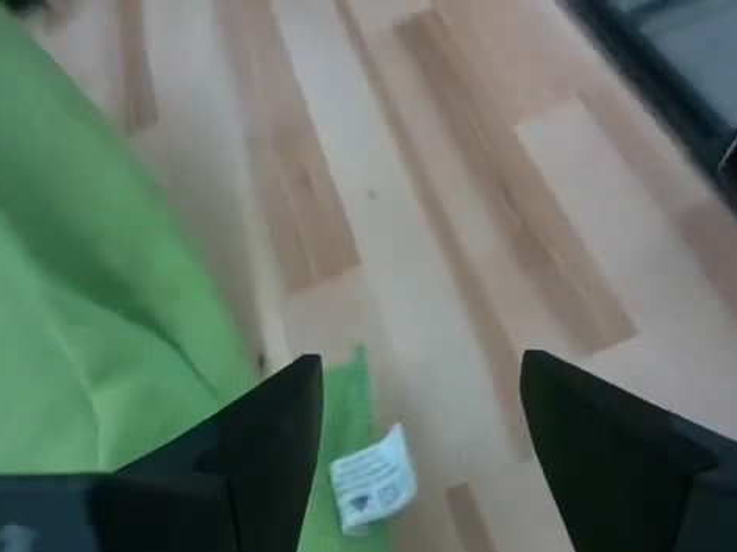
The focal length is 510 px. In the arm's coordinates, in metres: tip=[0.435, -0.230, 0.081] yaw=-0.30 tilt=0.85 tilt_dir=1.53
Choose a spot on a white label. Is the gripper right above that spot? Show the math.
White label: pixel (371, 479)
Where the gripper would land: (466, 441)
Error right in the picture: about -0.021 m
Error up in the picture: about -0.017 m
Picture right, in the arm's axes = (cos(yaw), sin(yaw)) = (cos(-0.30), sin(-0.30)) = (0.955, -0.296)
Picture up, in the arm's axes = (-sin(yaw), cos(yaw)) = (0.296, 0.955)
Move = error right * picture right + error up * picture up = -0.021 * (0.955, -0.296) + (-0.017) * (0.296, 0.955) = (-0.025, -0.010) m
Goal = tip + move = (0.435, -0.230) + (-0.025, -0.010) = (0.410, -0.240) m
Length of the move = sqrt((-0.025)^2 + (-0.010)^2) = 0.027 m
Lined up (within 0.02 m)? 0.027 >= 0.02, so no
